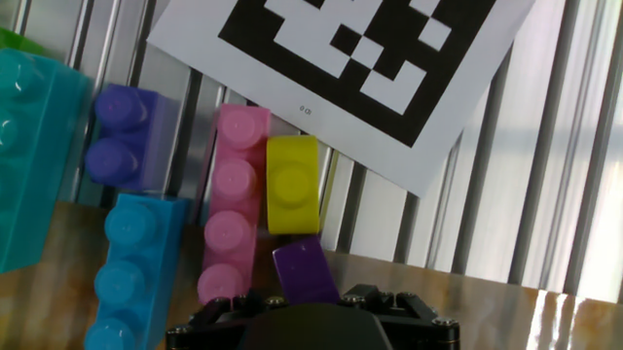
For someone facing the camera, would it be right to tell them the long pink brick near (232,202) is on their right compared to the blue brick near (133,269)?
1. yes 2. no
2
Is the blue brick near (133,269) more or less of a hazard to an arm working on the right side of the view than to one on the left?
1. less 2. more
1
If each object's y is its pixel distance from the top edge of the image, which is farther from zero, the yellow brick near (291,183) or the blue brick near (133,269)?
1. the yellow brick 2. the blue brick
2
